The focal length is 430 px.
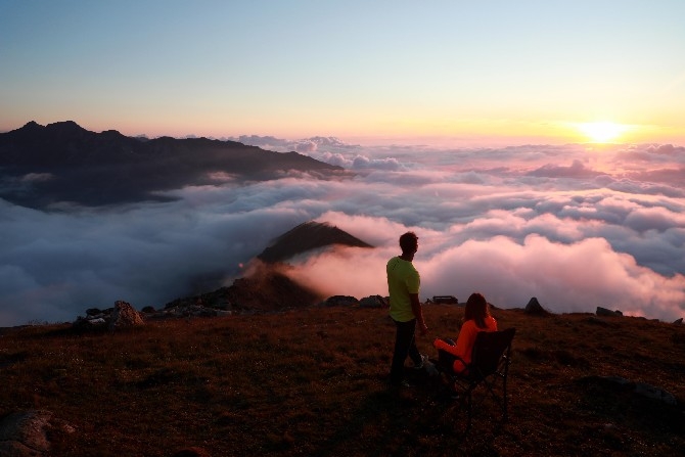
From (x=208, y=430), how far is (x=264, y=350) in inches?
223

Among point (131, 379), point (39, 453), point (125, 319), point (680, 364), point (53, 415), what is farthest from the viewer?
point (125, 319)

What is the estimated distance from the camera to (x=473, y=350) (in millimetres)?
7926

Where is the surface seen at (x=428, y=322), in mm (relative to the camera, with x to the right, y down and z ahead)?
(4141, 4509, 20562)

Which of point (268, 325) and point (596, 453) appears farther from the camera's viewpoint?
point (268, 325)

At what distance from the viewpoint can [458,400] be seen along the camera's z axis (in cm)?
941

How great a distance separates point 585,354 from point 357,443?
1105cm

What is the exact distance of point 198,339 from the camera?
1580cm

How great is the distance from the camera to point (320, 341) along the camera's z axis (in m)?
15.5

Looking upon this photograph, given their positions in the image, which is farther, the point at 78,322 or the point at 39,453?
the point at 78,322

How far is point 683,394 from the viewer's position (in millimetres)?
10406

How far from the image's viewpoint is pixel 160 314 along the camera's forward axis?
28906 mm

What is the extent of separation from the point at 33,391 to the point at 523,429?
11061mm

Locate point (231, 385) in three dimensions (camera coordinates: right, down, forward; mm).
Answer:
(-2851, 4046, 11023)

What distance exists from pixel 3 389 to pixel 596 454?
12.8 m

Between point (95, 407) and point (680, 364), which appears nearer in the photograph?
point (95, 407)

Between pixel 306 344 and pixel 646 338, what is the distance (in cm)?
1407

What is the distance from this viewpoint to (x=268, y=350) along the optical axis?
14203 millimetres

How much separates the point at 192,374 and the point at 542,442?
8711 mm

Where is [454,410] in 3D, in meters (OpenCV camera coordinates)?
(2.35, 3.82, 9.01)

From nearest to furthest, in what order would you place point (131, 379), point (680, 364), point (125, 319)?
1. point (131, 379)
2. point (680, 364)
3. point (125, 319)

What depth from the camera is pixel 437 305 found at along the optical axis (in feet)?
96.6

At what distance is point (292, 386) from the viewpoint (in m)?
10.9
